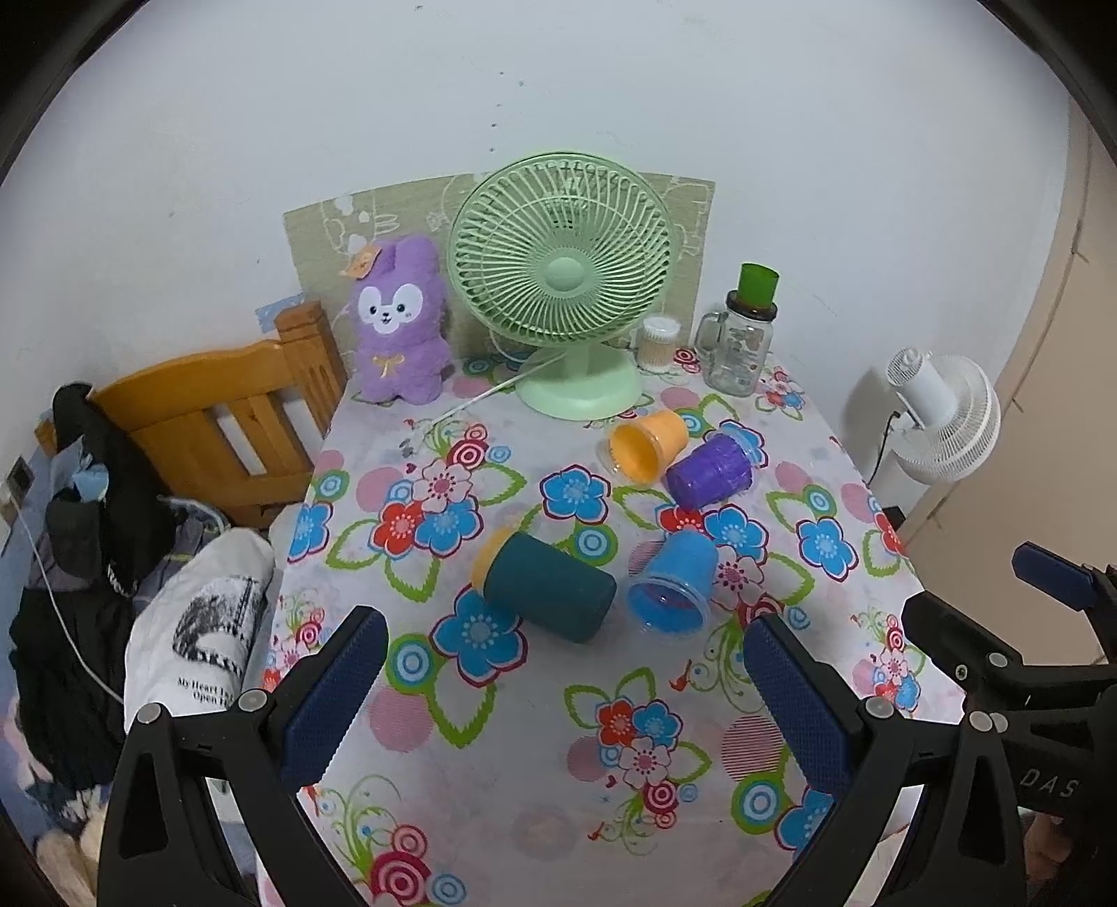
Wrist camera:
Prompt: From the viewpoint of someone standing in front of the camera but facing toward the lens, on which side, right or left, does the dark teal cylindrical cup @ (x=552, y=587) sit relative to the green tumbler?
Response: right

Prompt: If the image were flipped left-to-right, on which side of the handle would the pale green desk fan be, left or right?
Response: right

Prompt: Would the green tumbler have to move leftward in the picture to reach its centre?
Response: yes

Prompt: With image x growing to the right, if the target is the handle and the gripper is at the dark teal cylindrical cup @ (x=552, y=587), is the error (target x minus gripper x) positive or negative?
Response: positive

Prompt: Working leftmost-first in the camera view, which should be grasped before the other, the purple plush rabbit or the orange plastic cup @ (x=650, y=444)?
Response: the purple plush rabbit

Prompt: A shout from the camera bounces off each object. Which of the handle or the blue plastic cup @ (x=674, y=583) sends its echo back quicker?
Response: the blue plastic cup

